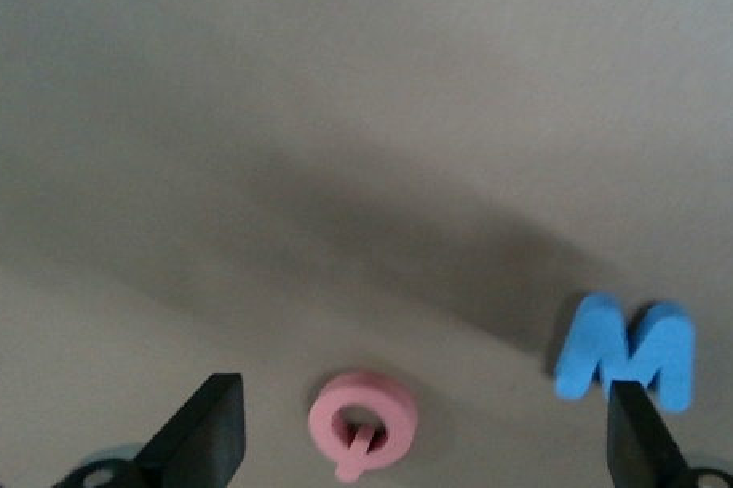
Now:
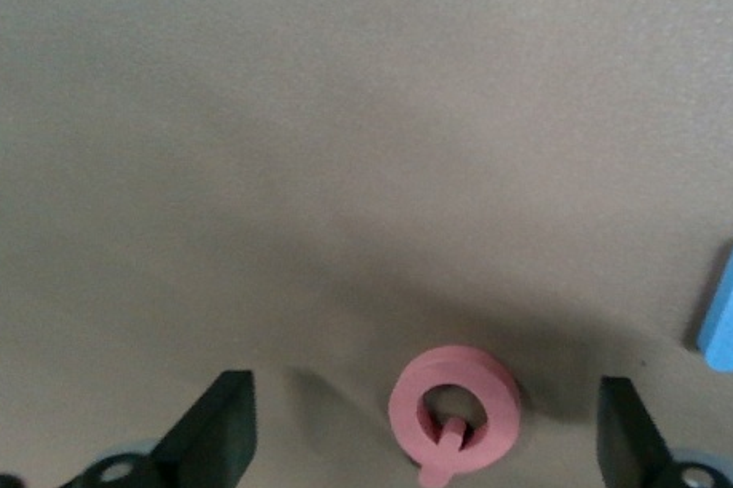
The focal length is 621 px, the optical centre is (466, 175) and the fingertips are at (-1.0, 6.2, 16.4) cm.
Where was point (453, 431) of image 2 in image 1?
[362, 439]
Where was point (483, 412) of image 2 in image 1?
[384, 425]
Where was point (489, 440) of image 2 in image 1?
[389, 446]
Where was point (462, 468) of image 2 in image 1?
[369, 466]
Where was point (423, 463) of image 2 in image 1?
[339, 461]
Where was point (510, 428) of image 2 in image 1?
[406, 437]
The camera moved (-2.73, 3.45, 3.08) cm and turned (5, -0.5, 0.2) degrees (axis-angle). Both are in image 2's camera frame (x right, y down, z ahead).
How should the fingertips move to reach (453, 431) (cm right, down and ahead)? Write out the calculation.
Same point in image 1: (362, 439)
Lens distortion: small
With the camera's turn undone = (362, 439) rotated by (-5, 0.5, -0.2) degrees = (364, 506)
Disparity in x = 364 - 453 = -89 px
Pixels from centre = 364 - 466 = -102 px
Depth = (focal length · move right - pixels from centre · move ahead) / disparity = (621 · (-2.73) - (-102) · 3.08) / (-89) = (-1695.33 - (-314.16)) / (-89) = -1381.17 / (-89) = 15.5 cm
Right of the camera = (x - centre x) · depth / focal length = (453 - 466) · 15.5 / 621 = -0.3 cm
Down from the camera = (y - centre y) · depth / focal length = (431 - 175) · 15.5 / 621 = 6.4 cm
Offset = (right, down, depth) - fingertips = (-0.3, 6.4, 15.5) - (-1.0, 6.2, 16.4) = (0.7, 0.2, -0.9) cm
Would closing now pinch that exact spot? yes
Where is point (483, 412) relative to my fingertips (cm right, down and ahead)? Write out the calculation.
Same point in image 1: (384, 425)
Lens distortion: small
With the camera's turn undone = (384, 425) rotated by (-5, 0.5, -0.2) degrees = (387, 490)
Disparity in x = 387 - 483 = -96 px
Pixels from centre = 387 - 466 = -79 px
Depth = (focal length · move right - pixels from centre · move ahead) / disparity = (621 · (-2.73) - (-79) · 3.08) / (-96) = (-1695.33 - (-243.32)) / (-96) = -1452.01 / (-96) = 15.1 cm
Right of the camera = (x - centre x) · depth / focal length = (483 - 466) · 15.1 / 621 = 0.4 cm
Down from the camera = (y - centre y) · depth / focal length = (412 - 175) · 15.1 / 621 = 5.8 cm
Offset = (right, down, depth) - fingertips = (0.4, 5.8, 15.1) - (-1.0, 6.2, 16.4) = (1.4, -0.4, -1.3) cm
Would closing now pinch that exact spot? yes
